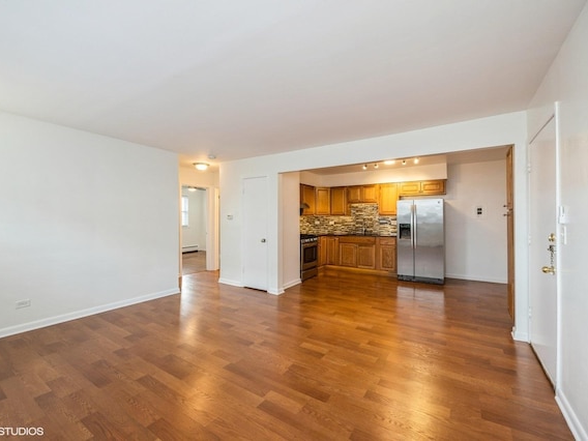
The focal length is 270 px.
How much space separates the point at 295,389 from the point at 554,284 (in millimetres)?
2175

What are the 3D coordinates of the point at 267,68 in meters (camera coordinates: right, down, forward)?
(-0.21, -1.20, 2.12)

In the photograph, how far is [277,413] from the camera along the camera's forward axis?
1.87m

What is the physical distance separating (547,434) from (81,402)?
10.4ft

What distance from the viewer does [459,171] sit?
236 inches

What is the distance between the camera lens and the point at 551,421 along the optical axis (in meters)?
1.81

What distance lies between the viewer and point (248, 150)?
4653 millimetres

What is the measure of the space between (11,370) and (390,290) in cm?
513

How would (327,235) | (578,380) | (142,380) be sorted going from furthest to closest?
(327,235), (142,380), (578,380)

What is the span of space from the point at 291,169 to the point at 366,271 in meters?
3.39

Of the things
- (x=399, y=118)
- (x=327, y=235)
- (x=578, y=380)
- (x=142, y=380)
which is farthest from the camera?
(x=327, y=235)

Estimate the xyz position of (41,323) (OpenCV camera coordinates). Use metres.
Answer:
(-3.18, 1.30, 3.31)

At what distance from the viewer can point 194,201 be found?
10.8 m

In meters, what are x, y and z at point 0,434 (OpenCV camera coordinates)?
(-1.88, 1.37, 1.67)

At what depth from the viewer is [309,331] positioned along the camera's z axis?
3223mm

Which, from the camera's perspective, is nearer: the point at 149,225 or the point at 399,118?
the point at 399,118

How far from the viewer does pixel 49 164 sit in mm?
3407

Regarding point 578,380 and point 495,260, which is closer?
point 578,380

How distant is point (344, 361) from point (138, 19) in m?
3.06

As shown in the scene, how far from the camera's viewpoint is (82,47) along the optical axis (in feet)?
6.03

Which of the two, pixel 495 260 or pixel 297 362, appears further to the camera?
pixel 495 260

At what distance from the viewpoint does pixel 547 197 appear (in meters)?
2.28

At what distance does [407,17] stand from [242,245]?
4.49m
